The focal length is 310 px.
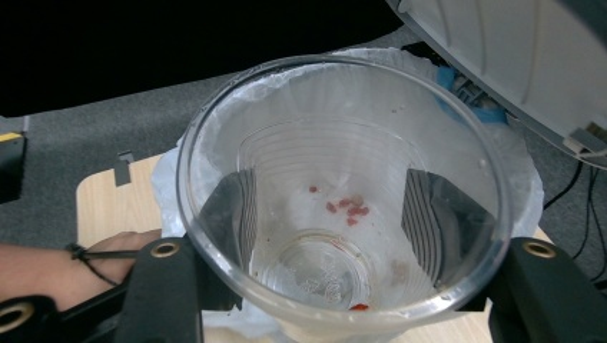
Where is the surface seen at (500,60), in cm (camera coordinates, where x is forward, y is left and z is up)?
(18.3, -11.7, 6.5)

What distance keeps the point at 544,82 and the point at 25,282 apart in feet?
1.450

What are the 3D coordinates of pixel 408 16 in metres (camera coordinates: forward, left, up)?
(0.243, -0.083, 0.122)

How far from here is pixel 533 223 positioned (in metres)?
0.185

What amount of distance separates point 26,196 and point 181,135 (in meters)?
0.602

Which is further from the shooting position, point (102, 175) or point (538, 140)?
point (538, 140)

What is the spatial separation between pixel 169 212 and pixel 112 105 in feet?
4.864

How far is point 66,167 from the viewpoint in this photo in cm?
123.1

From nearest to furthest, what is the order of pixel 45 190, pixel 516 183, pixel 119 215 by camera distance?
pixel 516 183, pixel 119 215, pixel 45 190

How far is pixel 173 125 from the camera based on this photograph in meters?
1.354

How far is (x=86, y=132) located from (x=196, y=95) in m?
0.491

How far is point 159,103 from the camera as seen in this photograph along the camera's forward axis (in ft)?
4.665

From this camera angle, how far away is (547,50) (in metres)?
0.145

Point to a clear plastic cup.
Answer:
[344,207]

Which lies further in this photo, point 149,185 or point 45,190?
point 45,190

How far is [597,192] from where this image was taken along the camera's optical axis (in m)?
1.233

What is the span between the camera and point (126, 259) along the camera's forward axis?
0.277m

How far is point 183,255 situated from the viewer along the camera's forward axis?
0.068m
